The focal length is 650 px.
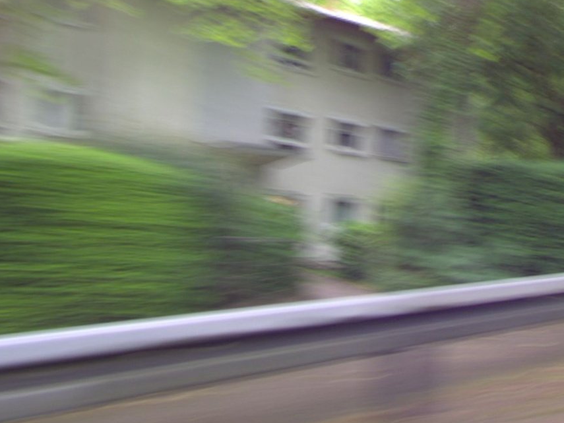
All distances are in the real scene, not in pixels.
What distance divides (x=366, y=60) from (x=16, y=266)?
19.8m

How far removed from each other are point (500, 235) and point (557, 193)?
3.61 feet

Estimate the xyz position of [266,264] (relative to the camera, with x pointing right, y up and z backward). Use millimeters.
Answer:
(-176, -692, -9178)

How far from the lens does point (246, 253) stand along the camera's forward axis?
26.3ft

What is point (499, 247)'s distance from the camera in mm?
7714

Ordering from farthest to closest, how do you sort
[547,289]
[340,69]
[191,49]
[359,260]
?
[340,69], [191,49], [359,260], [547,289]

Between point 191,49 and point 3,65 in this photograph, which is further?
point 191,49

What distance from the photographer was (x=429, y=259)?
25.6 ft

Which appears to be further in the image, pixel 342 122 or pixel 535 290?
pixel 342 122

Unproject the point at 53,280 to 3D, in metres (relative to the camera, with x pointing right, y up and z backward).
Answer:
(-1.47, -0.43, -4.62)

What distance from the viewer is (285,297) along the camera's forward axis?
29.1 feet

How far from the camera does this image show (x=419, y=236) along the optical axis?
8.11m

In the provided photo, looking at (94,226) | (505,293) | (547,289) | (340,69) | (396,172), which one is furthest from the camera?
(340,69)

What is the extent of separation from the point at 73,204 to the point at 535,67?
54.1 feet

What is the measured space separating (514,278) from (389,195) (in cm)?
264

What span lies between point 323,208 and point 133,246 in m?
17.1

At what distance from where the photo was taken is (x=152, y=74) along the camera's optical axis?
708 inches

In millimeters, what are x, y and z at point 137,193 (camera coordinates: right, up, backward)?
(-1034, 127, -5060)

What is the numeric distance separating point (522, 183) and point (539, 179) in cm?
34

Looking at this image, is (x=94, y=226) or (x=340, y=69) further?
(x=340, y=69)

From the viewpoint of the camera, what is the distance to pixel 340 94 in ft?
72.9

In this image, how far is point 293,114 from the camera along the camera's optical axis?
21.5m

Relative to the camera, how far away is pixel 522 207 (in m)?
8.01
